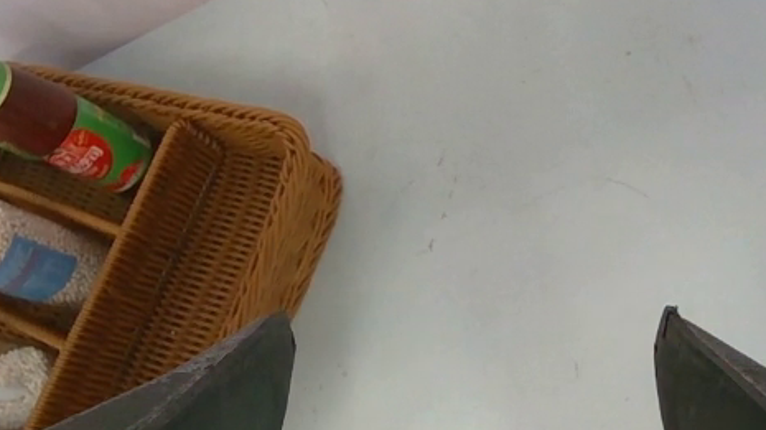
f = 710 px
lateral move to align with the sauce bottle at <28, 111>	Left: 29.6 centimeters
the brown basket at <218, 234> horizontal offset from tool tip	Left: 19.0 centimeters
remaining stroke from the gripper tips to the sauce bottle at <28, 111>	28.6 centimeters
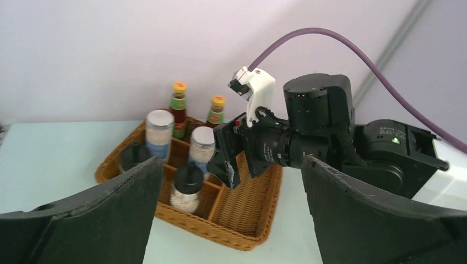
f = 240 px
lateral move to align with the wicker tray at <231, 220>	Left: 0.7 centimeters
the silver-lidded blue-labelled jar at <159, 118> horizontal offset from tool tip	Left: 16.6 centimeters
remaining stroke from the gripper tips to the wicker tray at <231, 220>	11.2 centimeters
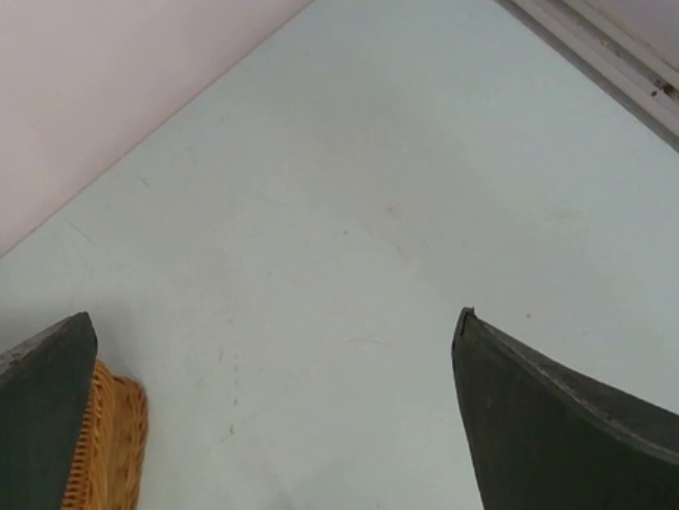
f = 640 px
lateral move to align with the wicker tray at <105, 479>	Left: 12.1 centimeters
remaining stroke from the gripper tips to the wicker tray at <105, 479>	8.2 centimeters
